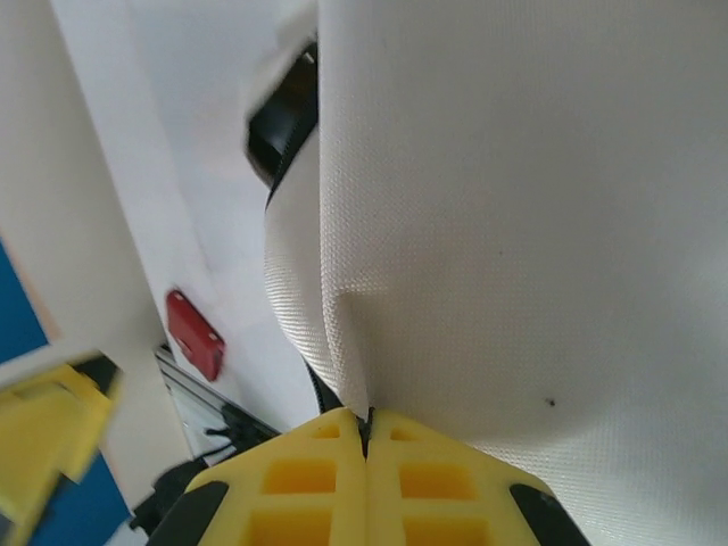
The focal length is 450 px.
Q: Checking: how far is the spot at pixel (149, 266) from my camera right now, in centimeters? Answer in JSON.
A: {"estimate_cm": 59.6}
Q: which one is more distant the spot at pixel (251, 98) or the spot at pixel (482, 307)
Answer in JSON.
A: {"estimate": "spot at pixel (251, 98)"}
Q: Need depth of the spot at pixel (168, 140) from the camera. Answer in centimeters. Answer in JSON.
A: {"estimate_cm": 42.2}
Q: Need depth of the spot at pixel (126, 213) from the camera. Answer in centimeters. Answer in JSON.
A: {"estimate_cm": 58.0}
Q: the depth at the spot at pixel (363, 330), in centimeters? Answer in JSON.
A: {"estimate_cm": 8.8}
